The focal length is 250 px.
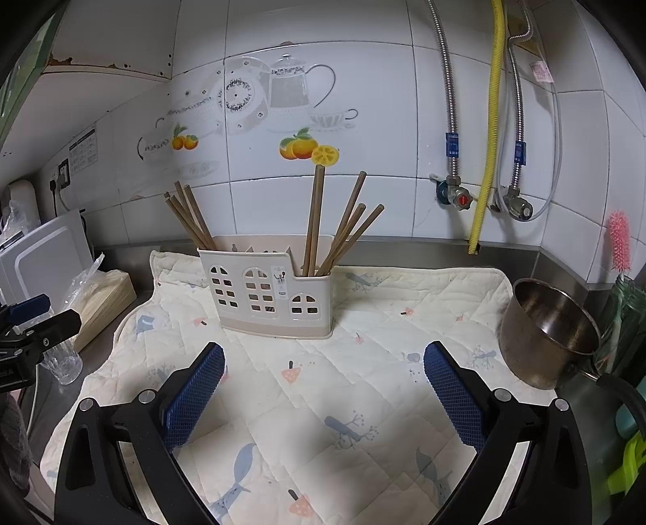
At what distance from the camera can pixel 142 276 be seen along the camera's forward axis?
19.72 inches

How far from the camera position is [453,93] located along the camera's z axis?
0.872 ft

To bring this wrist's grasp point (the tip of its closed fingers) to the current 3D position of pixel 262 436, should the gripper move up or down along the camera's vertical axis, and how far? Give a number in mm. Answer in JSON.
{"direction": "down", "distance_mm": 140}

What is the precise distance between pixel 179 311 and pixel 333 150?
0.405m

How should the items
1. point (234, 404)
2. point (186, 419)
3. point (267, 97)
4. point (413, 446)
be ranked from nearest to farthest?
point (186, 419) < point (413, 446) < point (234, 404) < point (267, 97)

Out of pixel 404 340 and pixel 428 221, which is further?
pixel 428 221

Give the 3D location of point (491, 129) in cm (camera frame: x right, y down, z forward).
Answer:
(27.3, -23.5, 28.1)

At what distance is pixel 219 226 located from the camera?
1.502 ft

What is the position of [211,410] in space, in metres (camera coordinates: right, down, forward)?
(-0.136, 0.167, 0.251)

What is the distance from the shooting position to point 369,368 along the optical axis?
31.4 centimetres

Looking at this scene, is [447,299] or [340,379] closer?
[340,379]

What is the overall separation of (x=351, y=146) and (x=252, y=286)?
10.68 inches

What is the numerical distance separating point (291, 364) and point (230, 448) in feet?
0.477

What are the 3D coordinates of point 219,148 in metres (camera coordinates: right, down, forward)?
(-0.186, -0.231, 0.383)

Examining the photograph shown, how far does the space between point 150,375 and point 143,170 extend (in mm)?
422

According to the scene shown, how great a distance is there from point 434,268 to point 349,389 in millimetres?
271

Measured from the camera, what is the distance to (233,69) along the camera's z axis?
1.011 ft

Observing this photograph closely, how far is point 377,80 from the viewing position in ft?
1.009

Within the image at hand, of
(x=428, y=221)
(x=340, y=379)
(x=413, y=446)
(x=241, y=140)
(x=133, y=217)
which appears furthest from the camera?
(x=133, y=217)

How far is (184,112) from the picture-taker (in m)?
0.348

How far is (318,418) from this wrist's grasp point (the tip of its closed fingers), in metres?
0.174

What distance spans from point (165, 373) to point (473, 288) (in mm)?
544

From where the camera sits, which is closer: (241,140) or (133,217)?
(241,140)

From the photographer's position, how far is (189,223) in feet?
0.975

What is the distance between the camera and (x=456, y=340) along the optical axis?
34.4cm

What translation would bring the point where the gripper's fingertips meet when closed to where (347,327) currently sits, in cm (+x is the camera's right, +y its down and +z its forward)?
(3.9, 4.8, 26.3)

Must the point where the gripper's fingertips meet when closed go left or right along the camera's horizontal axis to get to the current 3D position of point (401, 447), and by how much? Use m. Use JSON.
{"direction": "right", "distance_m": 0.083}
